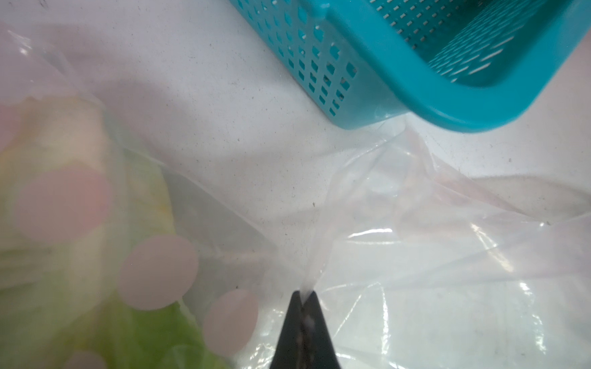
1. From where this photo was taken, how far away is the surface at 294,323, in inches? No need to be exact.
3
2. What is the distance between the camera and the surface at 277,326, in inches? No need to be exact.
6
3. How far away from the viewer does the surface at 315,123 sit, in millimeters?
168
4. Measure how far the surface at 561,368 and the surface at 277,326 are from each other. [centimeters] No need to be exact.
19
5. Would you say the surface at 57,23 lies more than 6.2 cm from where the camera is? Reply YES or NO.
YES
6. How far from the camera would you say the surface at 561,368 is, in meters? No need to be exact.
0.15
